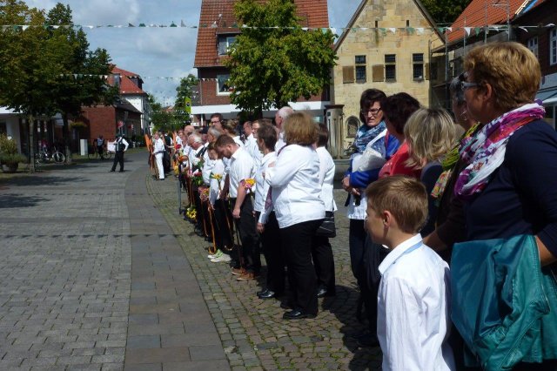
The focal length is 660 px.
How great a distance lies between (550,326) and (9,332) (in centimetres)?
492

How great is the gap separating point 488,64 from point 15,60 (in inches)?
794

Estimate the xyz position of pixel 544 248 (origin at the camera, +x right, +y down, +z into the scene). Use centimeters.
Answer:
(93, 22, 230)

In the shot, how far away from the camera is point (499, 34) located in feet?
105

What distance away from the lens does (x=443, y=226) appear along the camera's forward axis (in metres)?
2.95

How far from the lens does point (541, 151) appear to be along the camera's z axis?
2326 mm

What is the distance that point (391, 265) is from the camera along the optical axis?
277cm

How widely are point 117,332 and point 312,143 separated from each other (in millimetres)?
2407

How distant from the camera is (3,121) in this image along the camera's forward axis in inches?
1999

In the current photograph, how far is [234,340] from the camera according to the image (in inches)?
215

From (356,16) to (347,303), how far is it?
4156 centimetres

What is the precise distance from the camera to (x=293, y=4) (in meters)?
35.8

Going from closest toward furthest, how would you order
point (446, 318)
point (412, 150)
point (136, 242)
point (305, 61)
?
point (446, 318) < point (412, 150) < point (136, 242) < point (305, 61)

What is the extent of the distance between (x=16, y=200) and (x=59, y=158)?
79.8 ft

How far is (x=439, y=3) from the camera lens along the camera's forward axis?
48.8 metres

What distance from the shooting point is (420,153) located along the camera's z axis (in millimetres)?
3898

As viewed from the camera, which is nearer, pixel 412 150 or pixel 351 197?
pixel 412 150

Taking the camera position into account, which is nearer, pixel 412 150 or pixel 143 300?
pixel 412 150

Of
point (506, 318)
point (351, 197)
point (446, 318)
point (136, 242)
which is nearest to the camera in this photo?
point (506, 318)

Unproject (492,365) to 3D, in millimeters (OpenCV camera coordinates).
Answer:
(750, 631, 2303)

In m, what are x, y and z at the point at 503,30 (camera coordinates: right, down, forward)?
(10.61, -7.32, 30.92)

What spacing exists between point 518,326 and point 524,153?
2.00 ft

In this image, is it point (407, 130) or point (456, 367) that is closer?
point (456, 367)
